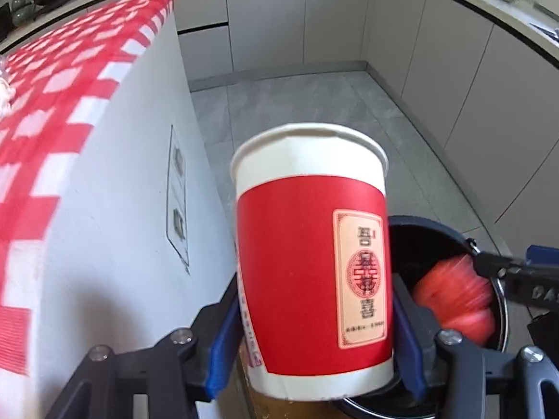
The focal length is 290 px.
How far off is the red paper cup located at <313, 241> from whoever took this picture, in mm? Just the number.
88
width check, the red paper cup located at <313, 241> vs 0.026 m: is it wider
yes
